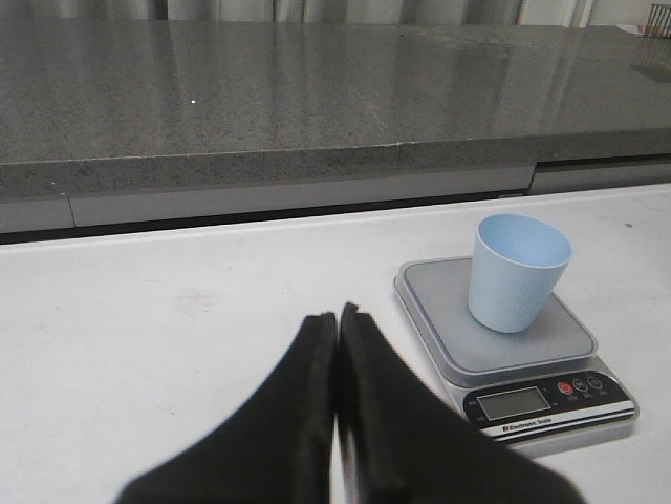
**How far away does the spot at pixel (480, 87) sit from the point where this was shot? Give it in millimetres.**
820 mm

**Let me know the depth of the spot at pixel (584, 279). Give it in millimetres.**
579 mm

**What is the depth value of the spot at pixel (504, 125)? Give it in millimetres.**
690 mm

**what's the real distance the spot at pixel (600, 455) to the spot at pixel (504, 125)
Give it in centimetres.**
42.9 cm

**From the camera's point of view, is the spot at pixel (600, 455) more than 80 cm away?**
nope

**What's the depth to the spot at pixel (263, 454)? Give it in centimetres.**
6.4 cm

